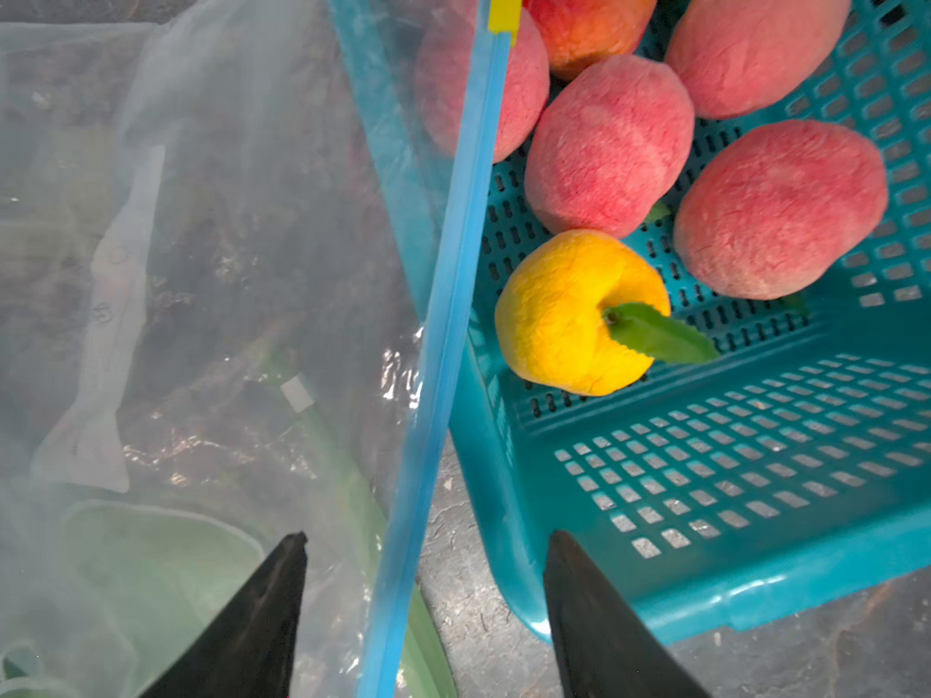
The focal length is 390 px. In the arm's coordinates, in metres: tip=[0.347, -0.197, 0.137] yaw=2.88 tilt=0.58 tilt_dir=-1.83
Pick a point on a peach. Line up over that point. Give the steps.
Peach: pixel (786, 199)
Going straight down, the gripper lands at: (425, 525)
Error right in the image ~ 0.154 m
Error up in the image ~ 0.112 m
Image right, in the arm's axes = (cos(yaw), sin(yaw)) = (cos(2.88), sin(2.88)) = (-0.966, 0.259)
Image up, in the arm's axes = (-sin(yaw), cos(yaw)) = (-0.259, -0.966)
Move = error right * image right + error up * image up = 0.154 * (-0.966, 0.259) + 0.112 * (-0.259, -0.966) = (-0.178, -0.068) m
Target = tip + move = (0.347, -0.197) + (-0.178, -0.068) = (0.169, -0.265) m
Length of the move = sqrt((-0.178)**2 + (-0.068)**2) = 0.191 m
Lined up to begin with (within 0.02 m)? 0.191 >= 0.02, so no
